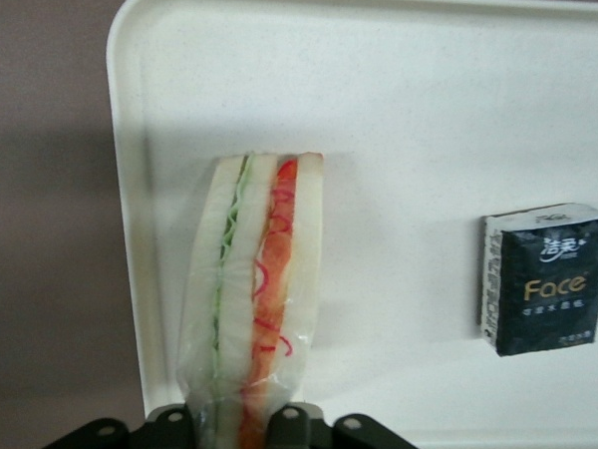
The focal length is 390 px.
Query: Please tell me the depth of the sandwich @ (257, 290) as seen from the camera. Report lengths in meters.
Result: That's 0.133 meters.
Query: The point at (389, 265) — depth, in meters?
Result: The point at (389, 265) sits about 0.217 meters away.
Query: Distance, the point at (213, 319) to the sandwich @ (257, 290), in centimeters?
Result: approx 1.7 centimeters
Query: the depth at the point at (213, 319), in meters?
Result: I'd estimate 0.128 meters.
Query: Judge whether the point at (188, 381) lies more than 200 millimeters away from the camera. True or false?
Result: False
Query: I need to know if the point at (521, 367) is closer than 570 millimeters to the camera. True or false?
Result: True
